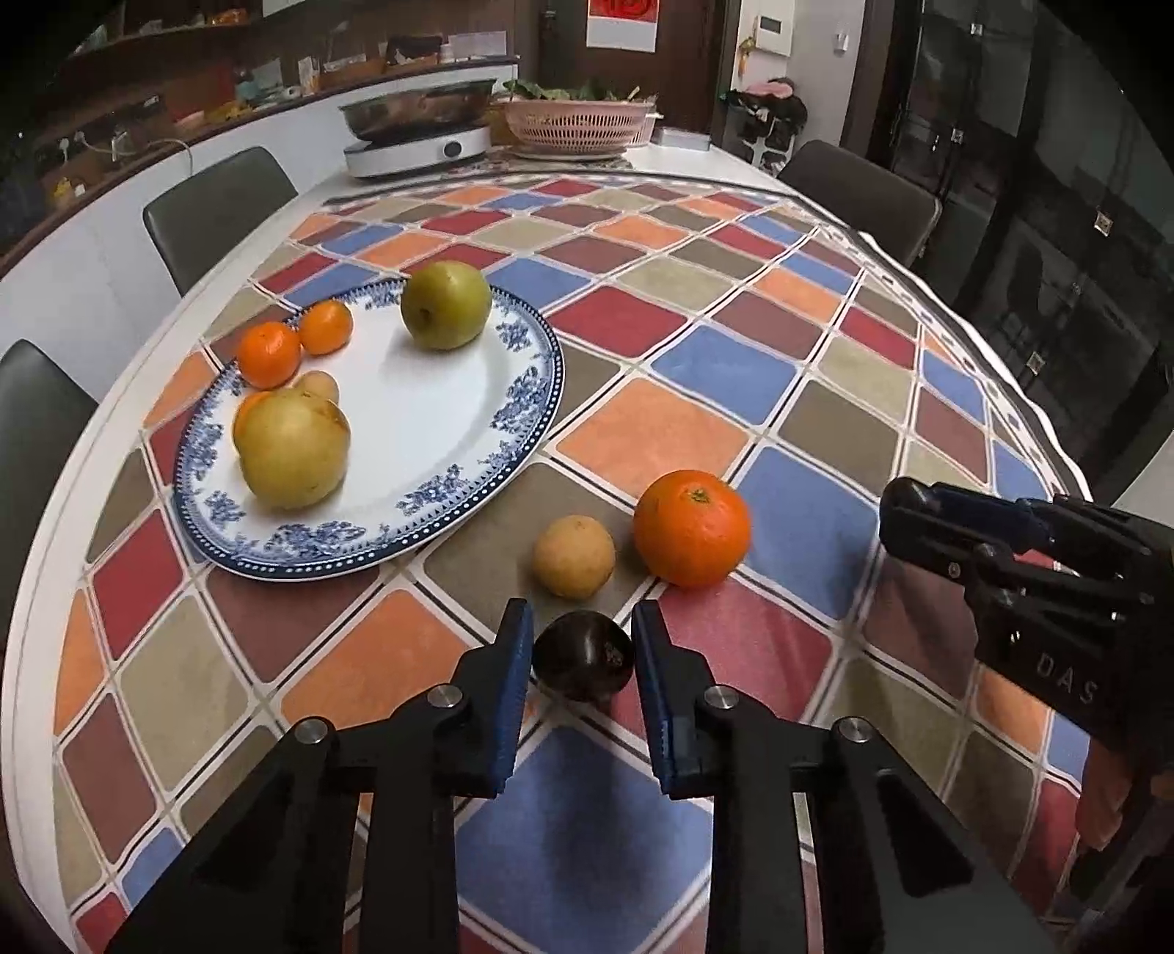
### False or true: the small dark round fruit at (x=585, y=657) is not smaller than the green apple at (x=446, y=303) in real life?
false

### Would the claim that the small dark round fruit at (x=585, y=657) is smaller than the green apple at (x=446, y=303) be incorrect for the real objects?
no

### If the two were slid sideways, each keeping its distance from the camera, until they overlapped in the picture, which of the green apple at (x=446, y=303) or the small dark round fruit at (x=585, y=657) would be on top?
the small dark round fruit

